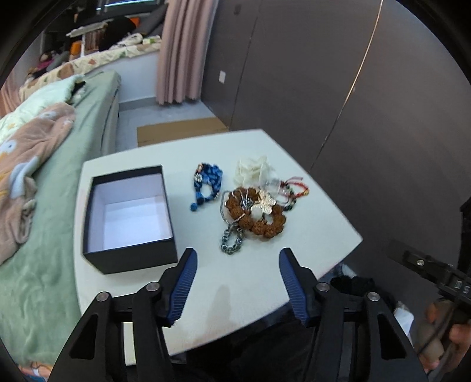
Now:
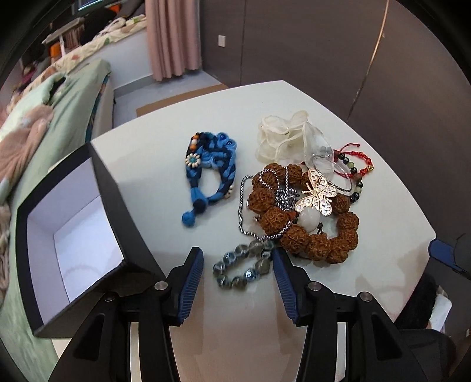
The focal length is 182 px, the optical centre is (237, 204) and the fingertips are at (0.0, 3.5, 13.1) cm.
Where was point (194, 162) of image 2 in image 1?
[199, 179]
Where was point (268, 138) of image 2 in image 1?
[240, 171]
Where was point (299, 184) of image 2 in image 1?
[254, 197]
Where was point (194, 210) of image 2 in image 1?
[197, 202]
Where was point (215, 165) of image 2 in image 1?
[209, 182]
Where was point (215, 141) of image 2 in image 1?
[211, 169]
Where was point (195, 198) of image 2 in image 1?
[198, 196]
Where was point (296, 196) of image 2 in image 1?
[251, 203]
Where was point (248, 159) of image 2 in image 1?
[228, 181]
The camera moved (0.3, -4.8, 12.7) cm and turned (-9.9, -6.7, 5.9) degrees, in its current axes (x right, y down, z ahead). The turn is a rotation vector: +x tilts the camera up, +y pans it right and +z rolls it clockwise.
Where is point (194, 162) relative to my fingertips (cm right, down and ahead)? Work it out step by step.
In image 1: (199, 179)
Lens distortion: small
With the camera's turn undone = (199, 179) rotated by (9.9, 6.7, -5.9) degrees = (216, 150)
Disparity in x = 216 - 194 = 22 px
Pixels from centre = 216 - 237 = -21 px
Depth = (focal length * move right - pixels from centre * move ahead) / disparity = (182 * 0.3 - (-21) * 12.7) / 22 = (54.6 - (-266.7)) / 22 = 321.3 / 22 = 14.6 cm
Right of the camera = (x - centre x) * depth / focal length = (194 - 237) * 14.6 / 182 = -3.4 cm
Down from the camera = (y - centre y) * depth / focal length = (162 - 204) * 14.6 / 182 = -3.4 cm
From the fingertips = (right, down, depth) - fingertips = (-3.4, -3.4, 14.6) - (0.0, 3.5, 13.1) = (-3.4, -6.9, 1.5) cm
If I closed now, would that point be between the fingertips? no
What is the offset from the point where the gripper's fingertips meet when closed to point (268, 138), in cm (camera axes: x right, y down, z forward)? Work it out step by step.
In image 1: (240, 171)
Lens distortion: too large to triangulate
Estimated depth ≈ 17.5 cm
Right of the camera ≈ 3.2 cm
Down from the camera ≈ -6.7 cm
From the fingertips = (right, down, depth) - fingertips = (3.2, -6.7, 17.5) - (0.0, 3.5, 13.1) = (3.2, -10.2, 4.4) cm
If I closed now, would that point be between the fingertips? no
